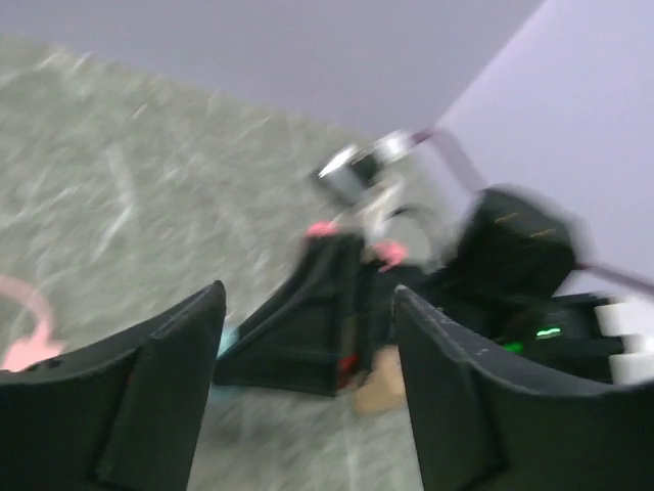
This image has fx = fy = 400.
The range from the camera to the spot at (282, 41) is 24.0 in.
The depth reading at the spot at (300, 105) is 28.5 in.
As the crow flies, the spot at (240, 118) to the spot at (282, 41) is 5.2 in.
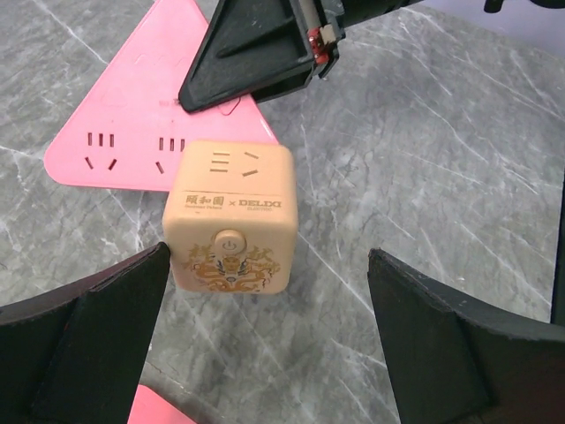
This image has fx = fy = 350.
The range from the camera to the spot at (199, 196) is 5.6 in.
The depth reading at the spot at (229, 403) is 8.6 in.
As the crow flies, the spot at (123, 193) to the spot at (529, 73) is 20.5 in.
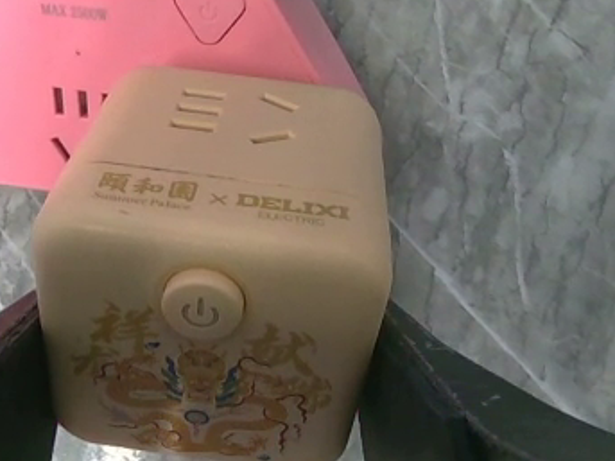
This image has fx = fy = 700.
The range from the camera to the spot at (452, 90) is 8.4 in.
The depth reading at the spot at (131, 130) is 4.8 in.
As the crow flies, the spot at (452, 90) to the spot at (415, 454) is 5.4 in.
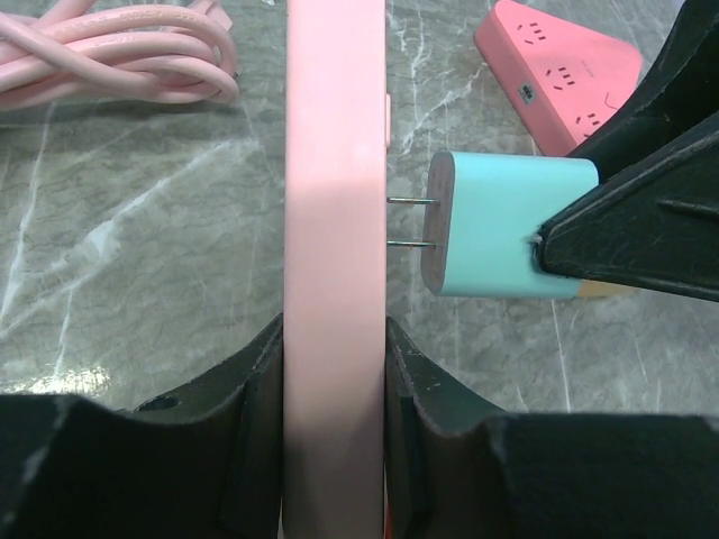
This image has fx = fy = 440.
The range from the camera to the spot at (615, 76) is 13.3 in.
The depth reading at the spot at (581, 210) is 4.6 in.
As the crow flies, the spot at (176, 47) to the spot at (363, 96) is 4.3 in.
